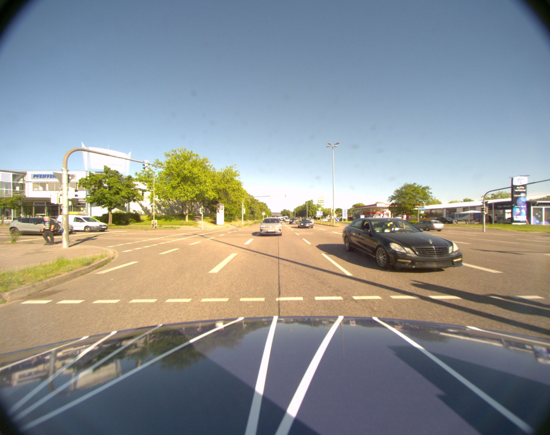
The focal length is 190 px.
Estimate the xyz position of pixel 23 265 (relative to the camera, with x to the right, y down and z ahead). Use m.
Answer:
(-9.20, 1.66, 7.04)

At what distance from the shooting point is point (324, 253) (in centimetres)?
878

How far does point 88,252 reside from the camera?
9696 mm

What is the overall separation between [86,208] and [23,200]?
9.96m

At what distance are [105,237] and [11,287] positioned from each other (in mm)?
14654

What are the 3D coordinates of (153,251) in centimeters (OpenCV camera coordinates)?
(-650, 167, 1026)

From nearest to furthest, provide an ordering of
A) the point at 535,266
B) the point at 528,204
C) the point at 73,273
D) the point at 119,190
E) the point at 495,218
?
the point at 73,273
the point at 535,266
the point at 119,190
the point at 528,204
the point at 495,218

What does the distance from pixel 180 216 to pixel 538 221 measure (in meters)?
66.1

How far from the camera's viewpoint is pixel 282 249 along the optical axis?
33.2 feet

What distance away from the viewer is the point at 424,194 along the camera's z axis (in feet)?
124

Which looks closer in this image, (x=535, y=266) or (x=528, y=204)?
(x=535, y=266)

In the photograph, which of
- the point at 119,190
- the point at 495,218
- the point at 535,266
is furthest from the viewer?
the point at 495,218

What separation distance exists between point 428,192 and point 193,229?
45149 mm

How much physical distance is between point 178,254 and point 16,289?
16.7 feet

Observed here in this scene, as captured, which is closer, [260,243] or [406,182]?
[260,243]

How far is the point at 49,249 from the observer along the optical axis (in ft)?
35.6

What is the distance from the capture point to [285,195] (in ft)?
115

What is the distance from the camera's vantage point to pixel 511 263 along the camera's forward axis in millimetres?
6664

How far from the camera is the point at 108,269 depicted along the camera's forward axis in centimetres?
671

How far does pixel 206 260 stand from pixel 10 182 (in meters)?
62.0

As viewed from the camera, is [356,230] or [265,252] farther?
[265,252]

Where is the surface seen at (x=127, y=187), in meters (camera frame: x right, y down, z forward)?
(-25.22, -5.43, 32.76)

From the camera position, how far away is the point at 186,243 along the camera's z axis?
1311 cm
